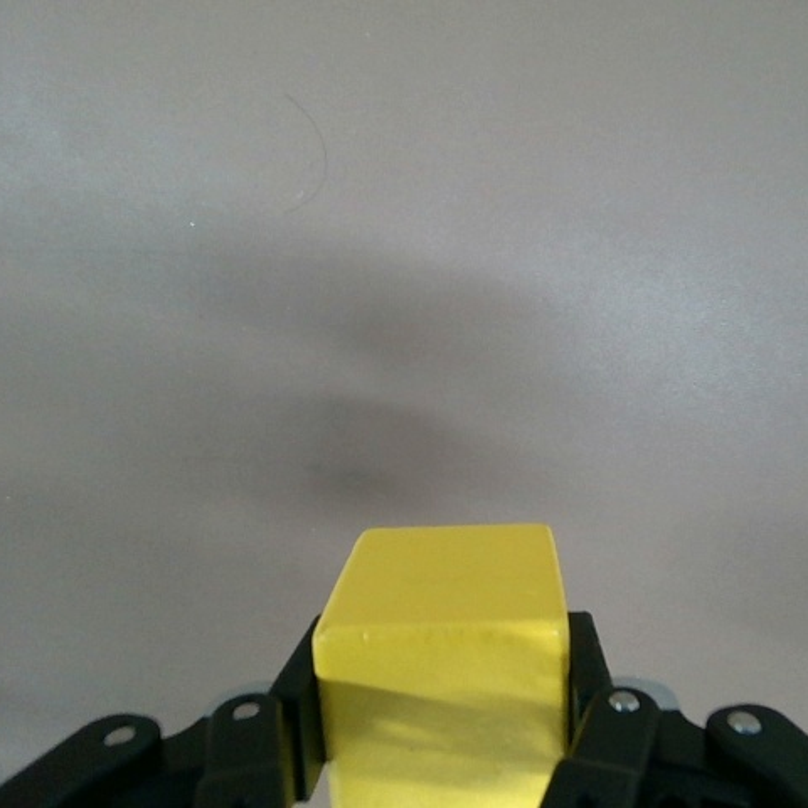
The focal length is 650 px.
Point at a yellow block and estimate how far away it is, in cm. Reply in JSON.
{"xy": [441, 640], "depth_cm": 12.4}
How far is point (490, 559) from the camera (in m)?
0.15
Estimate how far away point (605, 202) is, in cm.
31.9
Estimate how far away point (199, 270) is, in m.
0.33
